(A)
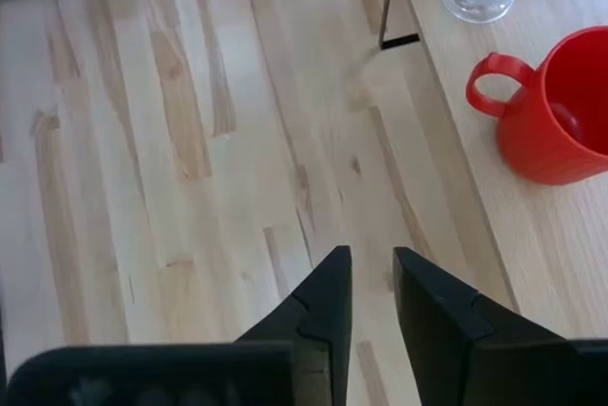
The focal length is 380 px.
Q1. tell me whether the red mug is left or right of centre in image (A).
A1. right

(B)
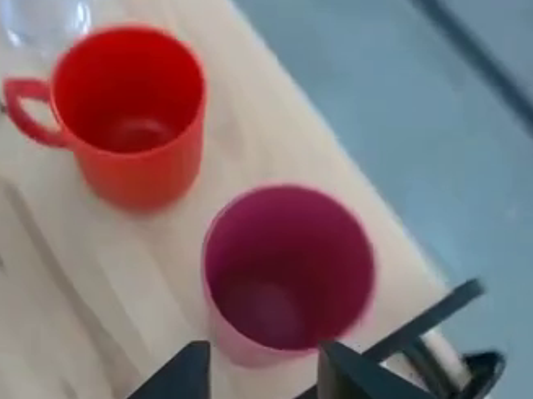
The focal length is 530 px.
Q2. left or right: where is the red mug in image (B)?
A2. left

